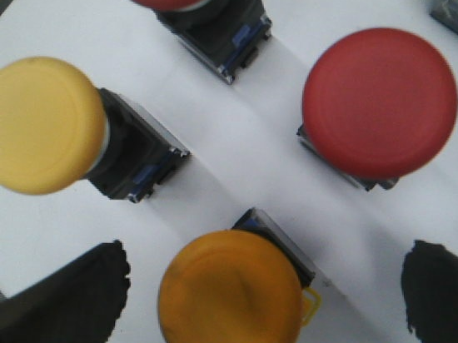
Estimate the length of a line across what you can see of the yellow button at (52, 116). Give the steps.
True span ≈ 3.3 cm
Opposite edges: (52, 58), (52, 191)
Span in the image = 191 - 58 = 133 px
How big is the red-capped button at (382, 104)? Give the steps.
True span ≈ 4.0 cm
Opposite edges: (302, 104), (457, 104)
Span in the image = 457 - 302 = 155 px
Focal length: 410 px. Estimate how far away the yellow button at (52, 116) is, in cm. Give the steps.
Depth = focal length · true span / span in the image = 410 · 3.3 / 133 = 10.2 cm
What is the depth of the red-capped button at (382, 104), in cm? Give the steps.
Depth = focal length · true span / span in the image = 410 · 4.0 / 155 = 10.6 cm
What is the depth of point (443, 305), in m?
0.089
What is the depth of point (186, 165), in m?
0.185
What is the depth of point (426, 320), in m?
0.097
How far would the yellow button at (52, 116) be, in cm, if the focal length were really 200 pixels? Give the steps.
Depth = focal length · true span / span in the image = 200 · 3.3 / 133 = 5.0 cm
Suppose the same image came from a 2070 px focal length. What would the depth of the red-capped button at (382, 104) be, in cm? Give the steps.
Depth = focal length · true span / span in the image = 2070 · 4.0 / 155 = 53.4 cm
